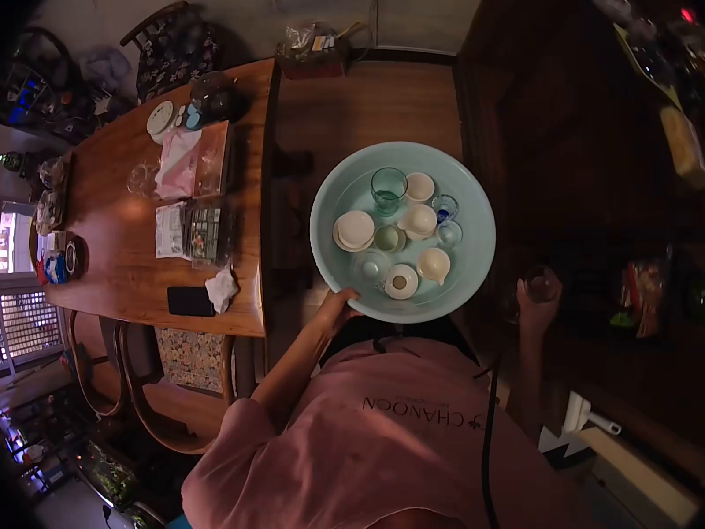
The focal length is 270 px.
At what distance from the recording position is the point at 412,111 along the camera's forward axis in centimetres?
169.6

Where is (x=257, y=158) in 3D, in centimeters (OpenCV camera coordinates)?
(-24.6, -27.1, 62.8)

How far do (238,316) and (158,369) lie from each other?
0.710 m

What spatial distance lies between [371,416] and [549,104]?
4.567 ft

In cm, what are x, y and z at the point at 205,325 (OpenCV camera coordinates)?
(-39.3, 16.1, 63.7)

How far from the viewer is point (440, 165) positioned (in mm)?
563

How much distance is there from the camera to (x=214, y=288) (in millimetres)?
606

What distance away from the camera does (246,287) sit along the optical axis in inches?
25.11

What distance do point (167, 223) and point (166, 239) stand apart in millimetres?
42

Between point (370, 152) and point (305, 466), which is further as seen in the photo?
point (370, 152)

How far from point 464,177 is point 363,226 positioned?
0.839ft

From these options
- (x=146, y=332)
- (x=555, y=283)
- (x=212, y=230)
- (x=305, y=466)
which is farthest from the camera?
(x=146, y=332)

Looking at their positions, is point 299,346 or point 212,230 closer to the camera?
point 299,346

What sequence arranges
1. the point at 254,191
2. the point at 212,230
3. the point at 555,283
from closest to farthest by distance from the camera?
the point at 555,283 → the point at 212,230 → the point at 254,191

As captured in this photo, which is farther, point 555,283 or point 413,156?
point 413,156

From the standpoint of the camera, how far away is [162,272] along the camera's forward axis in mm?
644

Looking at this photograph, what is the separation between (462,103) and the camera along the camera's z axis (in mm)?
1216

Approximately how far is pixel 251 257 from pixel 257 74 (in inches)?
21.03

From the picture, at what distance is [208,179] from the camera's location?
552mm

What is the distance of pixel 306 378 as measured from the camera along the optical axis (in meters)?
0.435

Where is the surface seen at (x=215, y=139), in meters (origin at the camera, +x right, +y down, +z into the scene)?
(-0.331, -0.298, 0.540)

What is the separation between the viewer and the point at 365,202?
67.9 cm

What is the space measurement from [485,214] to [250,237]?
0.549 metres
